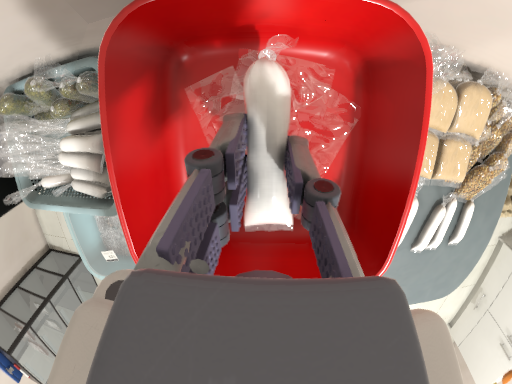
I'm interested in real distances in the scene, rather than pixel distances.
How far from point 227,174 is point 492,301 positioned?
2.22m

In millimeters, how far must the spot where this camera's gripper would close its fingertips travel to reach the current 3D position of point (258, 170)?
6

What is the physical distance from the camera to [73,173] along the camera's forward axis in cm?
36.9

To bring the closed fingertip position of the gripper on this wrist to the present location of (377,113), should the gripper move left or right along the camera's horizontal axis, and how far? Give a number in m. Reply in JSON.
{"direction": "right", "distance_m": 0.083}

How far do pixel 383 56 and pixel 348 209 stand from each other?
5.09 inches

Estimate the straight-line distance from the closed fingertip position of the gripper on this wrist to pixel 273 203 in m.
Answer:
0.03

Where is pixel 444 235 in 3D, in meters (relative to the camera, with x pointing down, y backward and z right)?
(0.096, -0.434, 0.416)

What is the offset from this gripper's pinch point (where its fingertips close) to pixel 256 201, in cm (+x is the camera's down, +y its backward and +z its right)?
(2.1, -1.2, -0.5)

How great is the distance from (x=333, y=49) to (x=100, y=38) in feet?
0.88

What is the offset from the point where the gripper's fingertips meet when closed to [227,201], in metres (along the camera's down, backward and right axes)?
(0.020, 0.013, -0.019)

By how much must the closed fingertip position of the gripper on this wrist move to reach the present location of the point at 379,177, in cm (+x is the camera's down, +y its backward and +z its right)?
(0.5, -3.5, 8.5)

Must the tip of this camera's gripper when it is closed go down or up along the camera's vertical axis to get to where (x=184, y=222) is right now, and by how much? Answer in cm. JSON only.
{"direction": "down", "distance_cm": 2.4}

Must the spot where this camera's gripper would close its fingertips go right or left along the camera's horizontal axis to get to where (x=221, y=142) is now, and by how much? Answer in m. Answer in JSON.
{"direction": "left", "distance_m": 0.020}

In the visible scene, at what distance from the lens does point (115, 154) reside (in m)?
0.14

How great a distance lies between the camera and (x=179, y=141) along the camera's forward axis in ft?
0.64

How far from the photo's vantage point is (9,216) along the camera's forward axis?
1.02m

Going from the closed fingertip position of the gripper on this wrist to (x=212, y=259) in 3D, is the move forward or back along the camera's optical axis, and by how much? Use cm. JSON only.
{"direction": "back", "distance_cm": 3.6}

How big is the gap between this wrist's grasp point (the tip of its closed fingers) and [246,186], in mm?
21

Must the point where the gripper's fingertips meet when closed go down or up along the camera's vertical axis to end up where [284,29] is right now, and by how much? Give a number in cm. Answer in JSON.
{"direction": "up", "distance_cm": 9.5}

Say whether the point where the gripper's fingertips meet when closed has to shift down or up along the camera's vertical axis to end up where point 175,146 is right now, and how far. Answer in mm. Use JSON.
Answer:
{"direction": "up", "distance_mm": 23}
